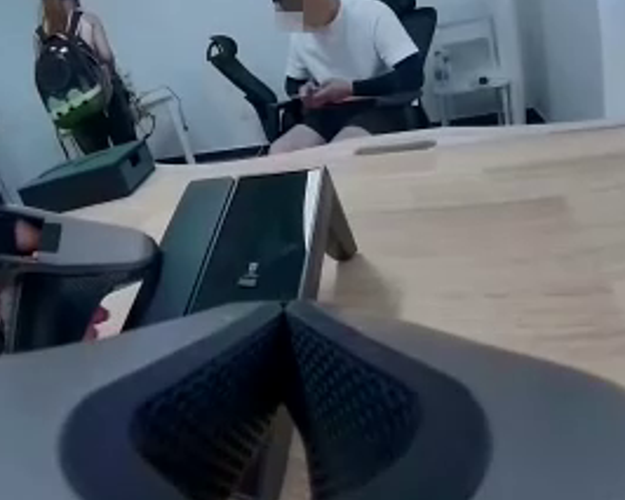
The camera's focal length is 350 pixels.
Please determine whether pixel (348, 36) is closer to the camera than the telephone handset @ (175, 240).
[A] No
[B] Yes
[A] No

Which object has the greater depth, pixel (76, 184) or pixel (139, 247)?
[A] pixel (76, 184)
[B] pixel (139, 247)
[A] pixel (76, 184)

Distance from camera to pixel (527, 50): does it exceed 300 centimeters?
[A] No
[B] Yes
[A] No

what depth is pixel (179, 111) at
[A] 230.4 centimeters
[B] 133.3 centimeters
[A] 230.4 centimeters

